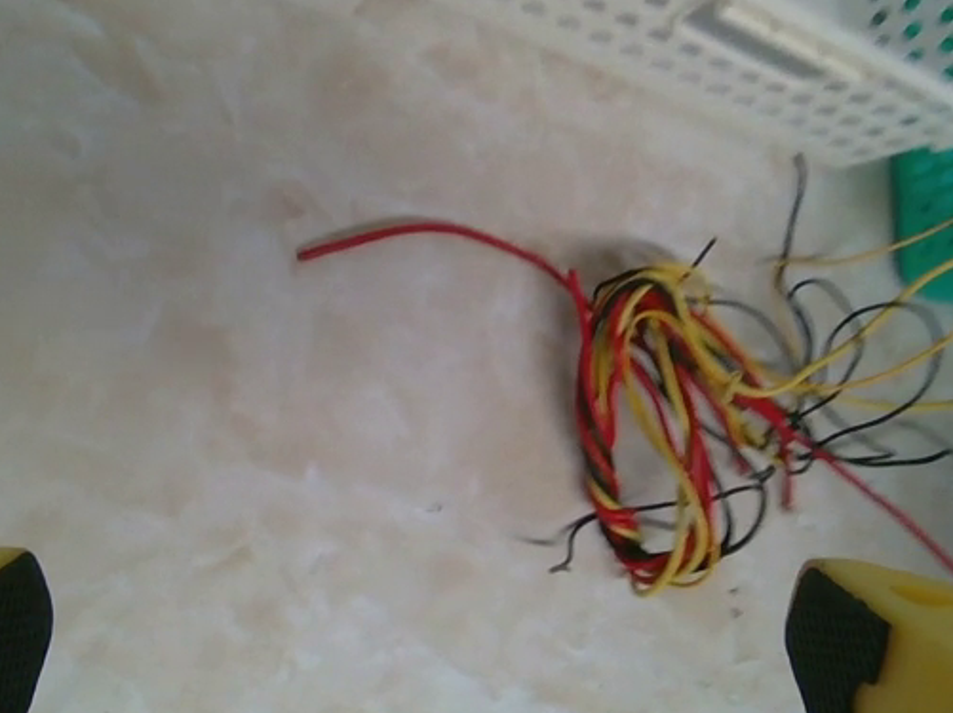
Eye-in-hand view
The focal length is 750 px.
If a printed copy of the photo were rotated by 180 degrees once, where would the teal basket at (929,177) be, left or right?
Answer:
Left.
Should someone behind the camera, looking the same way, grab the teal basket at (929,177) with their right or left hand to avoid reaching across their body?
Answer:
Right.
